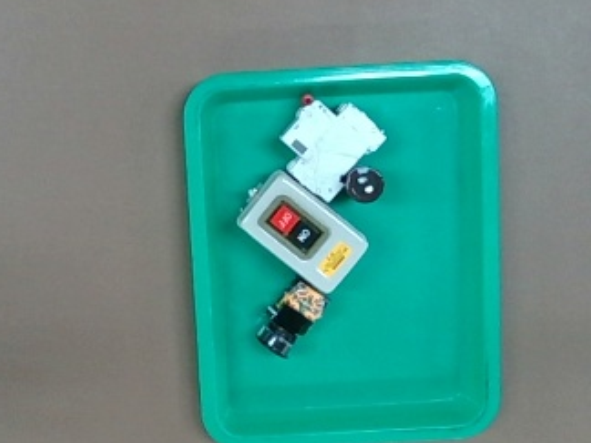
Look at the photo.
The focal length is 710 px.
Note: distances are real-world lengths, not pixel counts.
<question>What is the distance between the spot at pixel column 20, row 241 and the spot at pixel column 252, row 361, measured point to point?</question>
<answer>~237 mm</answer>
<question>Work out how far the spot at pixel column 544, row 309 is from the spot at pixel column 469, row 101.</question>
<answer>~204 mm</answer>
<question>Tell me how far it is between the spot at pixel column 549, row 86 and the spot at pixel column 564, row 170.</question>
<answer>~76 mm</answer>
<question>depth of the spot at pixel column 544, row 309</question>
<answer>~682 mm</answer>
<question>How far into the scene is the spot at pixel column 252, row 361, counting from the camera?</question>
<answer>~651 mm</answer>
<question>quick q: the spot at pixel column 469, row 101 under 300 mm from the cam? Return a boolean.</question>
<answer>False</answer>
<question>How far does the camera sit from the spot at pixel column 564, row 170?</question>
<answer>~665 mm</answer>
